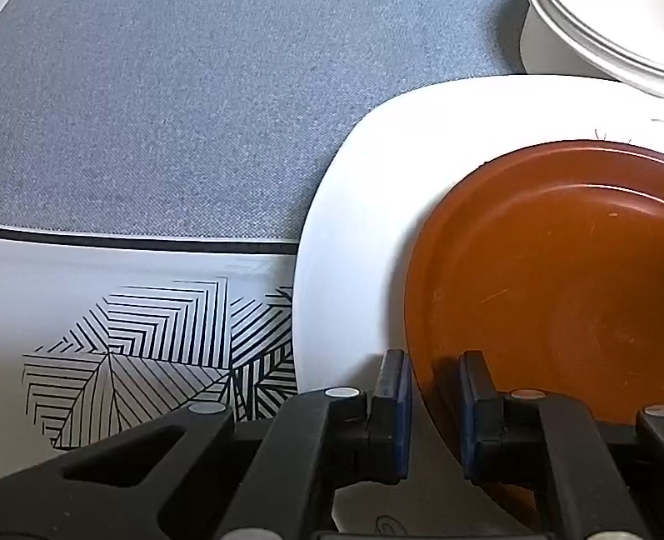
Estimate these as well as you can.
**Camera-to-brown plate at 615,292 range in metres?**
0.190 m

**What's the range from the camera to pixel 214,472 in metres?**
0.088 m

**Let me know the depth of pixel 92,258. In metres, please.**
0.223 m

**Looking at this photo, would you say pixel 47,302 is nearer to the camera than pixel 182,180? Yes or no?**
yes

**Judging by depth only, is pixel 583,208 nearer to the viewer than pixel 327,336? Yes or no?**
no

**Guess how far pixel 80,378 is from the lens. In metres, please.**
0.192 m

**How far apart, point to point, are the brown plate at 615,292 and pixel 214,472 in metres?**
0.151 m

